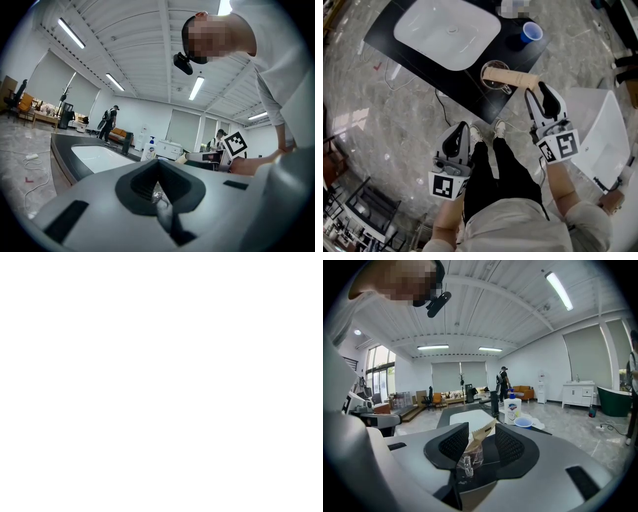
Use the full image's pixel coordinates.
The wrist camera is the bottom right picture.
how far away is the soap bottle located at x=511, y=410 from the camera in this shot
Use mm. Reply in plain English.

The camera sees the soap bottle located at x=511, y=410 at a depth of 347 mm.

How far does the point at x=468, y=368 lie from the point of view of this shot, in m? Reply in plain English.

The depth of the point at x=468, y=368 is 4.551 m.

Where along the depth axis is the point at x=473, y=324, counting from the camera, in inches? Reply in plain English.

The point at x=473, y=324 is at a depth of 75.2 in.

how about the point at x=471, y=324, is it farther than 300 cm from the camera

No.

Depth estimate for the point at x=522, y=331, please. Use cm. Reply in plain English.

The point at x=522, y=331 sits 232.3 cm from the camera.

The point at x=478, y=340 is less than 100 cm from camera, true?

No.

